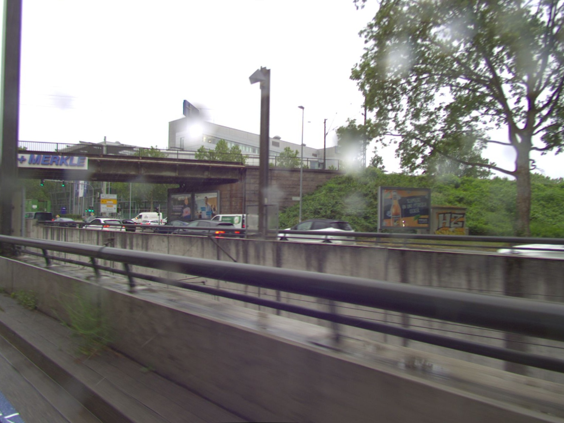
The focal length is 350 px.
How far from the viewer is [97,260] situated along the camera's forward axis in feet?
68.0

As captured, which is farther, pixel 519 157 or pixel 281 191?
pixel 281 191

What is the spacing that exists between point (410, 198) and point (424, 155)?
3.01 metres

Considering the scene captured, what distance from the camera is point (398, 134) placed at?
23.3 metres

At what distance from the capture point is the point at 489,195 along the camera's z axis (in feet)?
113

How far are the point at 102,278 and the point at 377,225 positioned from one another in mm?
19064

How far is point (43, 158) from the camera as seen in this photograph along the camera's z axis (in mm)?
27177

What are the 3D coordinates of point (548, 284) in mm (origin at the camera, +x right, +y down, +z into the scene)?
(5536, 1478, 7669)

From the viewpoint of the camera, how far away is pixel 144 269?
17.3 metres

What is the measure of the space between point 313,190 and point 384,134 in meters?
10.5

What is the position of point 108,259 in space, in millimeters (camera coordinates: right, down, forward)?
(-10048, 2721, 19827)

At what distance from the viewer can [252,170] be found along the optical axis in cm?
3239

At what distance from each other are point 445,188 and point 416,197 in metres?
12.4

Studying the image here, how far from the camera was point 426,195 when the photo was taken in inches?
980

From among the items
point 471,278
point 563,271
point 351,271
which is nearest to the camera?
point 563,271

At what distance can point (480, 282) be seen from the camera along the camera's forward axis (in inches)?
330

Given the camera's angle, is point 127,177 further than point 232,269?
Yes

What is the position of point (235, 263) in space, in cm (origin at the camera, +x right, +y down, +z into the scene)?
(-177, 193, 1337)

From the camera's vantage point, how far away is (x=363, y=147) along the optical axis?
82.2ft

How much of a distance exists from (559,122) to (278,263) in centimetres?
2205

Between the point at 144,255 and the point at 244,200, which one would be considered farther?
the point at 244,200

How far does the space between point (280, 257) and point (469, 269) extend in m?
5.66

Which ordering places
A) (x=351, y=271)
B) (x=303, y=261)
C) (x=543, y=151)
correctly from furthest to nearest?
1. (x=543, y=151)
2. (x=303, y=261)
3. (x=351, y=271)
